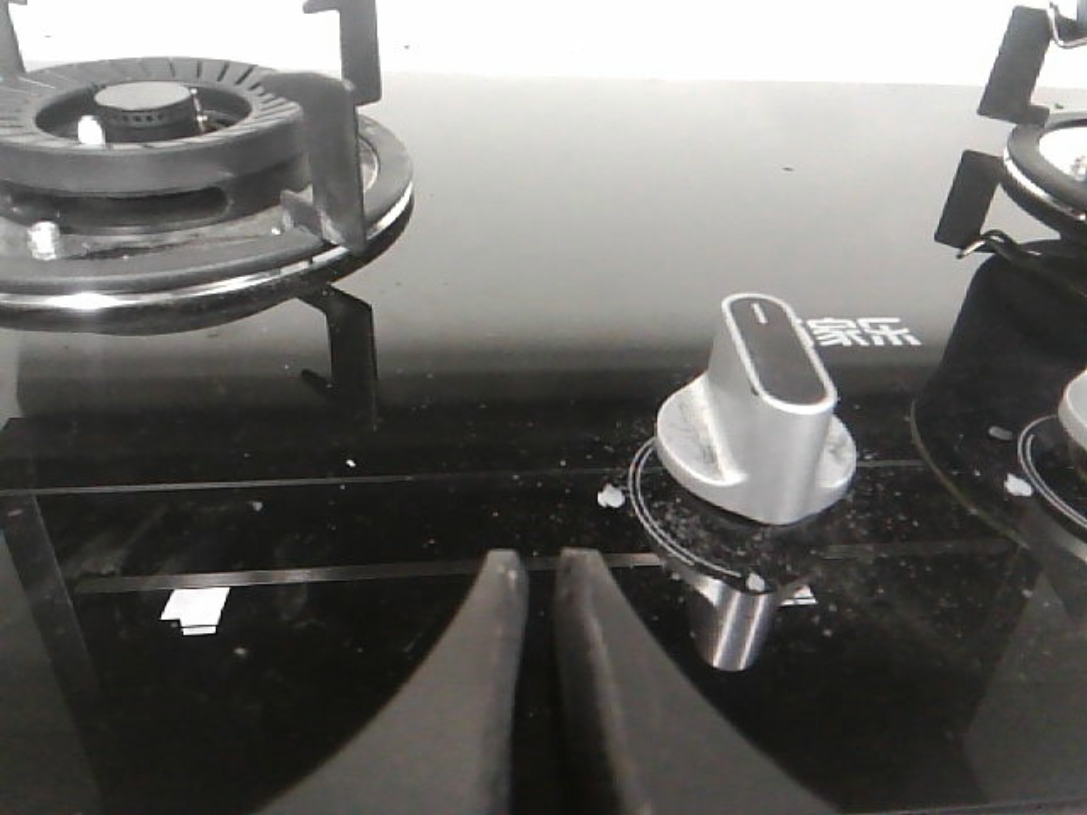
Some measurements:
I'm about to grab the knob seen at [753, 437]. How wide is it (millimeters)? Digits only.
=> 38
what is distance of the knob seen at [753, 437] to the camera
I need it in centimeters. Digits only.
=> 16.5
